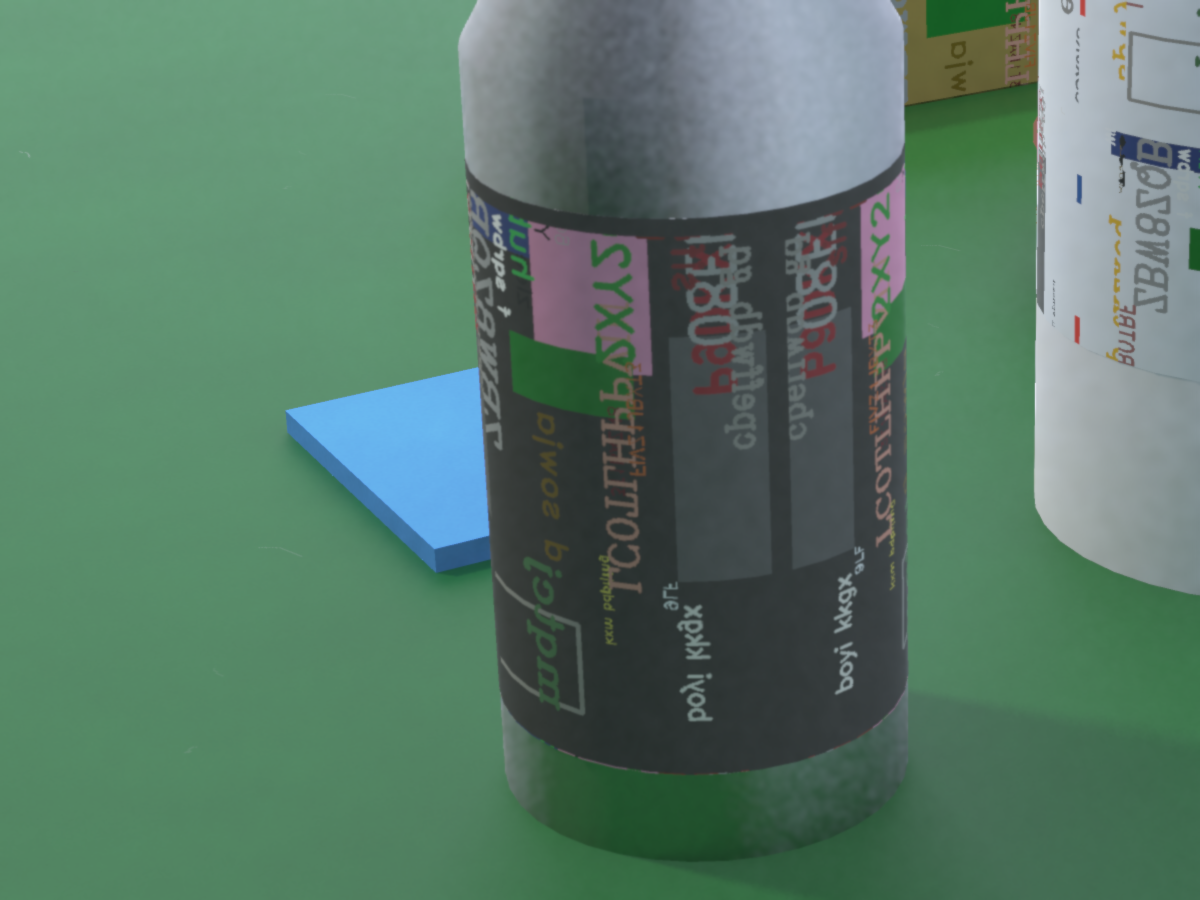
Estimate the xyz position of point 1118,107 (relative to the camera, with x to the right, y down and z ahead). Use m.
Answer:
(0.086, -0.057, 0.521)

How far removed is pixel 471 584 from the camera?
561mm

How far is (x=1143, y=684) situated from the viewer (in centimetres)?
51.6

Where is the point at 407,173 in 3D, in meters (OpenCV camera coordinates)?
(-0.047, -0.068, 0.774)

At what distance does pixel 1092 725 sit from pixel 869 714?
0.05 m

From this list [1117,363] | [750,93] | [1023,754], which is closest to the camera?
[750,93]

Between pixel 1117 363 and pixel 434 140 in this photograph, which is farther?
pixel 434 140

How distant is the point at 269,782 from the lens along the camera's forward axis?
49.9 cm

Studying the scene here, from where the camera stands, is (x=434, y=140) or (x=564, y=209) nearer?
(x=564, y=209)

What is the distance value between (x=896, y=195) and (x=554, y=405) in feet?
0.19

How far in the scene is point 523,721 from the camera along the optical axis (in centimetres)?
48.0

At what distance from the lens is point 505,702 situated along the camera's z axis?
48.6cm

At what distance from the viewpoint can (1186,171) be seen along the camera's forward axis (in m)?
0.52

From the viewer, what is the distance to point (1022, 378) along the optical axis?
25.08 inches

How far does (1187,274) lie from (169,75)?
1.337 ft

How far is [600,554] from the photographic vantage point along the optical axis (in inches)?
17.88

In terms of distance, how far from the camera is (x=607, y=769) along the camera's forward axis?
469mm

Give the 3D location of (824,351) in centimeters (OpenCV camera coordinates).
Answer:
(3.2, -1.4, 44.4)

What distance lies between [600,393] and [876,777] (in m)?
0.08

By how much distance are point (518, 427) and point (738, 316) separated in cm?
4.0

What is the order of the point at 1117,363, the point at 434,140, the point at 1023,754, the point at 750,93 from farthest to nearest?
the point at 434,140 → the point at 1117,363 → the point at 1023,754 → the point at 750,93

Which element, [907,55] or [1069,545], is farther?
[907,55]

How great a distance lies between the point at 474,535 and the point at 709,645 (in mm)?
120
